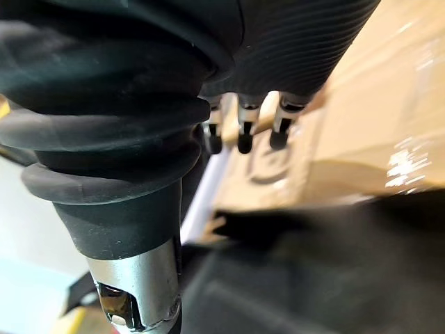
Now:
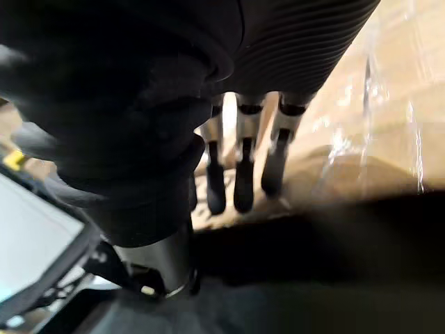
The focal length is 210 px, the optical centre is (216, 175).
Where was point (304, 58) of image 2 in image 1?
on the gripper
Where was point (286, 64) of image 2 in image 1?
on the gripper
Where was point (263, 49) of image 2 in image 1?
on the gripper
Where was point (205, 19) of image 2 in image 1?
on the gripper
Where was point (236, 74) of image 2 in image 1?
on the gripper
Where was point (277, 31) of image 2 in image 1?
on the gripper
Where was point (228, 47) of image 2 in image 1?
on the gripper
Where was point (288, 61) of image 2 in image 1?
on the gripper
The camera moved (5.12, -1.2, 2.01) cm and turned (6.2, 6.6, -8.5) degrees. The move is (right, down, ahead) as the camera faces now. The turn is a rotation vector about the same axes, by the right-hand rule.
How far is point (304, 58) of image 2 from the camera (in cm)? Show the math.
Same point in image 1: it moves with the camera, so can't triangulate
Estimated depth ≈ 7.7 cm
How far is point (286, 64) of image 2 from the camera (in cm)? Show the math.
Same point in image 1: it moves with the camera, so can't triangulate
Estimated depth ≈ 8.1 cm
